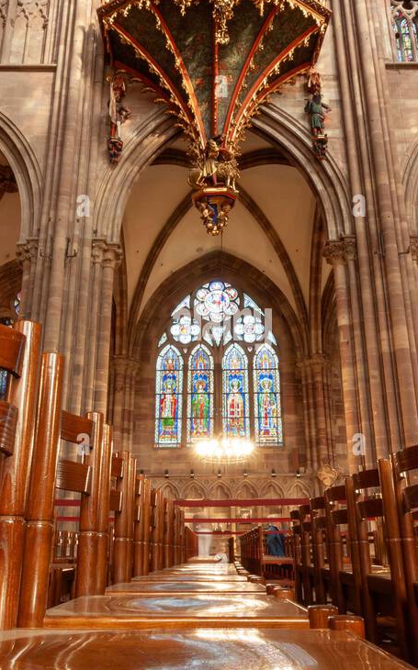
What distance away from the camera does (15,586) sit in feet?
4.32

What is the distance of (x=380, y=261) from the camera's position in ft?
26.2

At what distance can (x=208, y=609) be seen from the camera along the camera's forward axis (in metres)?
1.59

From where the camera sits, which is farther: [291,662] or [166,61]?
[166,61]

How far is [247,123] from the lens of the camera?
8.39 m

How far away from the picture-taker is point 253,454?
44.4 feet

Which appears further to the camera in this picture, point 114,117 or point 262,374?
point 262,374

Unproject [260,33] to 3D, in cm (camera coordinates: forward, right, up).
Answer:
(786, 66, 378)

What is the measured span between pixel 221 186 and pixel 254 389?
7.25 metres

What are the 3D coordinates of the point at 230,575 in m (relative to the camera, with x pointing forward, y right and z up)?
(3.21, 0.12, -1.31)

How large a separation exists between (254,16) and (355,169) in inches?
91.9

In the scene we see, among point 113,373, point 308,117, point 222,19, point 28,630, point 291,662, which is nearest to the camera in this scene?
point 291,662

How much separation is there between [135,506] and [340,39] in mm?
8097

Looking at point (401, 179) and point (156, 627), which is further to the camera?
point (401, 179)

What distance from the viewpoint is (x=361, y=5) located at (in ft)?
29.9

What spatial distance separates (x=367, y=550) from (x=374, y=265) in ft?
18.2

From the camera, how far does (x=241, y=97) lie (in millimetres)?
8169

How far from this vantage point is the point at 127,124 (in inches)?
355

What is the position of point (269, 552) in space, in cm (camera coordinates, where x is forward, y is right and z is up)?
(814, 84, -298)

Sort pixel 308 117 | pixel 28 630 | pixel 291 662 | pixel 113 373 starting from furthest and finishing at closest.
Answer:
pixel 113 373, pixel 308 117, pixel 28 630, pixel 291 662

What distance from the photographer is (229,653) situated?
3.06 ft

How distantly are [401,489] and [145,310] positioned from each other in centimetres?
1273

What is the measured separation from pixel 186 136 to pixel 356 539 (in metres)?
6.64
